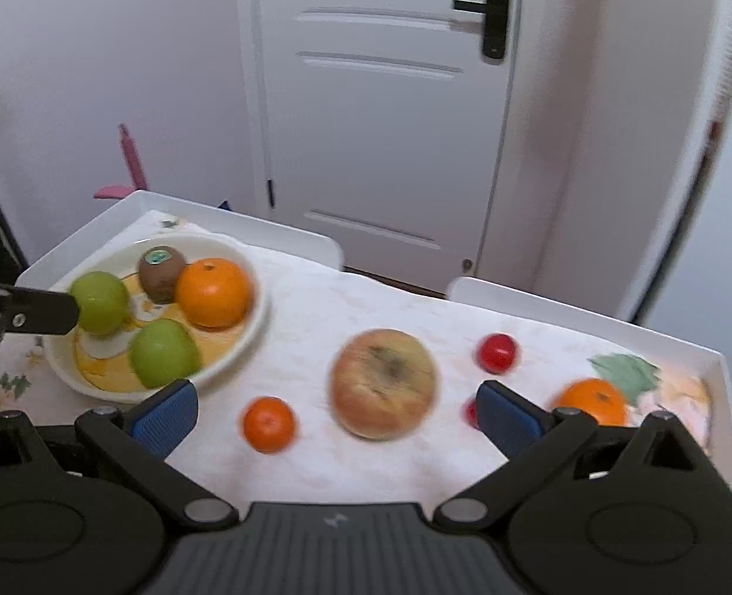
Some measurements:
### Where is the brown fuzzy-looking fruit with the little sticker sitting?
In the bowl on the left

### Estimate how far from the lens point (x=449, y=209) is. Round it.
1.30 metres

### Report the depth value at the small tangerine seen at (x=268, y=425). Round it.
0.26 metres

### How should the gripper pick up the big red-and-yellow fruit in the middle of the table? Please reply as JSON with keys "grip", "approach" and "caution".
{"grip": "gentle, with one finger on each side", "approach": "open the fingers wide and centre them on the fruit", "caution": "avoid squeezing hard, since it could bruise or roll away"}

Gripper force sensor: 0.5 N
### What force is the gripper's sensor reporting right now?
The gripper's force sensor reads 0.5 N.

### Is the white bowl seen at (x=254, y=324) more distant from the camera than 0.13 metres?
yes

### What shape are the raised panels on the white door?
The panels on the door look rectangular.

